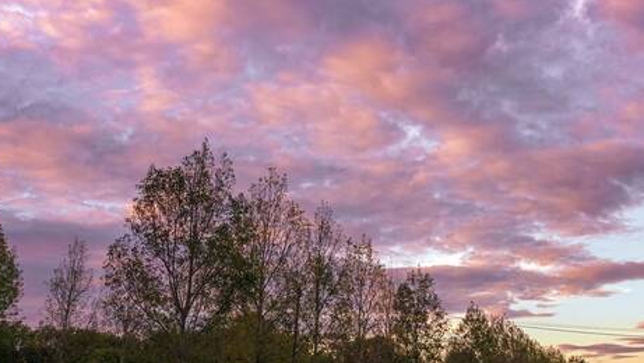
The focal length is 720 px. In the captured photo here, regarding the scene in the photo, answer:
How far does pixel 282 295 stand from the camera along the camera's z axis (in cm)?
6044

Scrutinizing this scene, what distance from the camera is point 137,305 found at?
51.6m

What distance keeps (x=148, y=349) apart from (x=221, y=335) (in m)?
6.82

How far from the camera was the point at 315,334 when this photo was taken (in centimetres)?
6584

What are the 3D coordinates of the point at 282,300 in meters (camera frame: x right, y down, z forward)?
(-3.20, 9.90, 59.77)

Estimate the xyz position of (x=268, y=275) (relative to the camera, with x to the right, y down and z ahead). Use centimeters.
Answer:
(-427, 769, 5891)

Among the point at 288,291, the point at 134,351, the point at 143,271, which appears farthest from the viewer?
the point at 134,351

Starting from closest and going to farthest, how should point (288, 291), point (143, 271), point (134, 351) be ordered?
1. point (143, 271)
2. point (288, 291)
3. point (134, 351)

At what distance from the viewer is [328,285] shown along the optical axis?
66.1m

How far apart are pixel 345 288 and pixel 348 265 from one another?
96.6 inches

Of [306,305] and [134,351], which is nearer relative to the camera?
[306,305]

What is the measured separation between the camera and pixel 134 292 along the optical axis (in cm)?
5095

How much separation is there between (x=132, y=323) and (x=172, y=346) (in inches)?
637

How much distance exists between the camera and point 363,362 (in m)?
74.3

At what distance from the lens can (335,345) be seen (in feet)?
228

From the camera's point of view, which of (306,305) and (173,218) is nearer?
(173,218)

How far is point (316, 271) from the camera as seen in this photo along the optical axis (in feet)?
214

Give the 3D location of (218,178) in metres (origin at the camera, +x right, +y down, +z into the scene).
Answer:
(-7.40, -0.22, 52.75)

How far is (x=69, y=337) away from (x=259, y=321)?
2768 centimetres

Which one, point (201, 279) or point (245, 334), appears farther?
point (245, 334)

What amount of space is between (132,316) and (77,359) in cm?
2523

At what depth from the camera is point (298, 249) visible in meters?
62.5

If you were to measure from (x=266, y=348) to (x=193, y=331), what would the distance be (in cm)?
735
